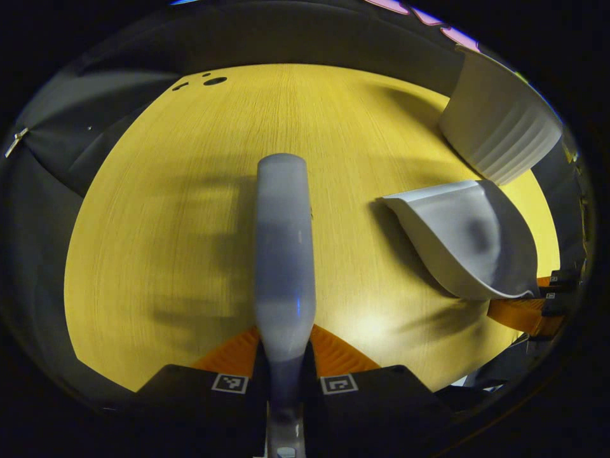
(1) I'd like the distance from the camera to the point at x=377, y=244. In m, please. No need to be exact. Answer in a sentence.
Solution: The camera is separated from the point at x=377, y=244 by 0.17 m.
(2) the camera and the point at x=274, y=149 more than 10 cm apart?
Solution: Yes
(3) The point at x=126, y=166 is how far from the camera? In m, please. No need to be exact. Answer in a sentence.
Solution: The z-distance from the camera to the point at x=126, y=166 is 0.19 m.
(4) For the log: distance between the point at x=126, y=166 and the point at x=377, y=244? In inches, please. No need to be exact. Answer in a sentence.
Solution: Measured in 3D, the distance from the point at x=126, y=166 to the point at x=377, y=244 is 13 in.
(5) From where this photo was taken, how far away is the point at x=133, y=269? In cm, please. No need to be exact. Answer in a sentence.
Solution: Relative to the camera, the point at x=133, y=269 sits at a depth of 14 cm.
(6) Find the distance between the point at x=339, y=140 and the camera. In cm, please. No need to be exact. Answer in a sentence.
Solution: The distance between the lens and the point at x=339, y=140 is 21 cm.
